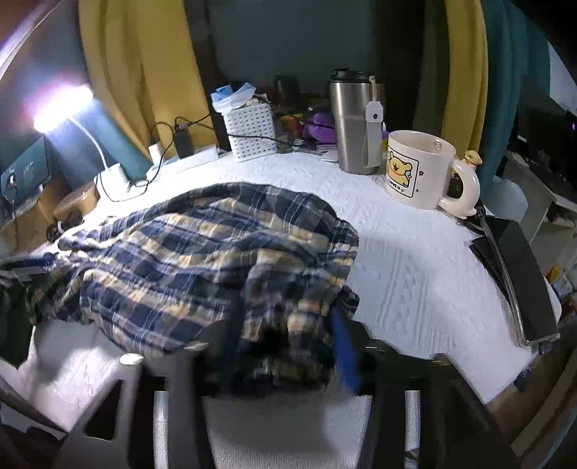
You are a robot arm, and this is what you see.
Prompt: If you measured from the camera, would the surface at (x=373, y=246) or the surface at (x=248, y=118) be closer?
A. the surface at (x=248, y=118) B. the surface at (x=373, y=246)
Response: B

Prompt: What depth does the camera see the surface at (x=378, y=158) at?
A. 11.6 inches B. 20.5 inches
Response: A

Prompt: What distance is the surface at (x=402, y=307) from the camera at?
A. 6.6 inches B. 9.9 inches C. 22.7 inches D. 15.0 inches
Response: A

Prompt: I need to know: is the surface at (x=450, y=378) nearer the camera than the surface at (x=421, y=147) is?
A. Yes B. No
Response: A

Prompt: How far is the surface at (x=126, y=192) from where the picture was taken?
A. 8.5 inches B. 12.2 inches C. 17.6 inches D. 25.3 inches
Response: C

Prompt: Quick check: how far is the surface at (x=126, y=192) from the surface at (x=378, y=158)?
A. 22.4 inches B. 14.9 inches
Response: A

